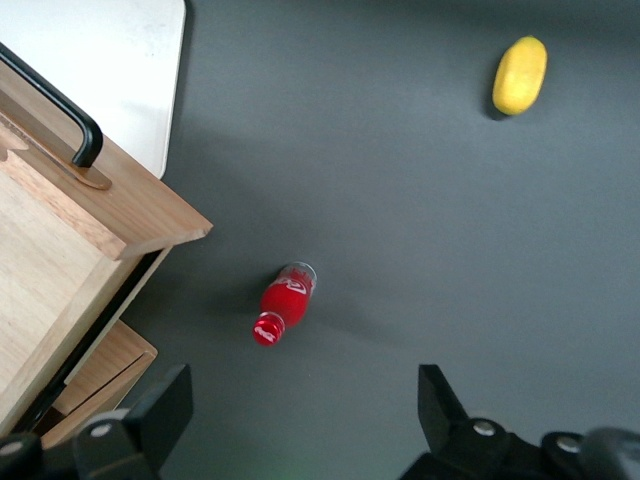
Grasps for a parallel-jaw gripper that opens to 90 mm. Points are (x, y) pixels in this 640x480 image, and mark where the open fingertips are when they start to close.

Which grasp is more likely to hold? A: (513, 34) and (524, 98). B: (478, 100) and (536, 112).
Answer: B

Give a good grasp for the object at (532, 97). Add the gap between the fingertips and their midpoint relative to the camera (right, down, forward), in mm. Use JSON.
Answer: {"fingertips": [[488, 59], [549, 74]], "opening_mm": 78, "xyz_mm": [244, -218, 480]}

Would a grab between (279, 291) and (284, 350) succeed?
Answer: Yes

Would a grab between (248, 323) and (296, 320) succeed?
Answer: Yes

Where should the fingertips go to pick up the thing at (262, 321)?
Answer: [[251, 310], [293, 332]]

